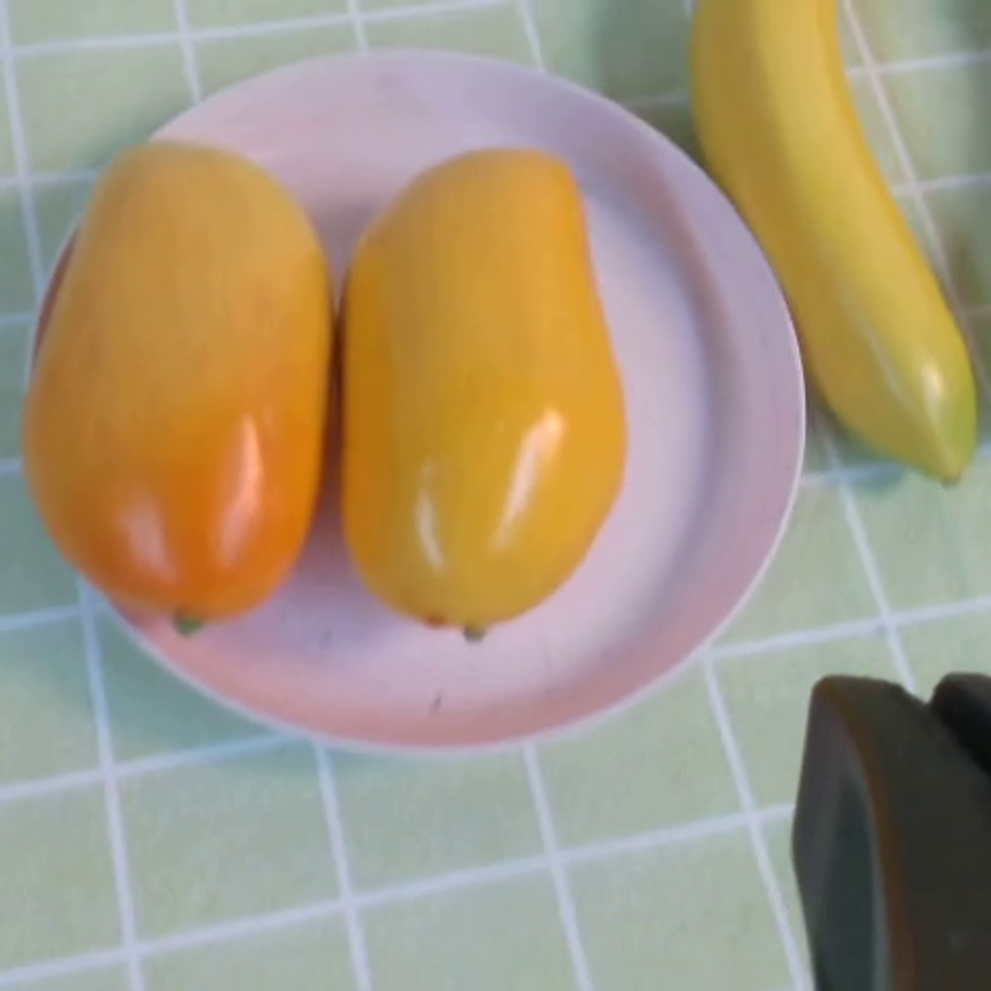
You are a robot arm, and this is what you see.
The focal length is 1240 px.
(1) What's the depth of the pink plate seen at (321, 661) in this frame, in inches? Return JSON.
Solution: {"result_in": 11.6}
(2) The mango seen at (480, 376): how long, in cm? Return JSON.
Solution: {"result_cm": 11.0}
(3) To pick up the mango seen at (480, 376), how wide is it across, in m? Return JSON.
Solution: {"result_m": 0.061}
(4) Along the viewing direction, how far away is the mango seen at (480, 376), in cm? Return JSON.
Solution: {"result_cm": 25.6}
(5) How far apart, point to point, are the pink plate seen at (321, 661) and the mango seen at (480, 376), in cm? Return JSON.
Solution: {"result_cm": 8.3}
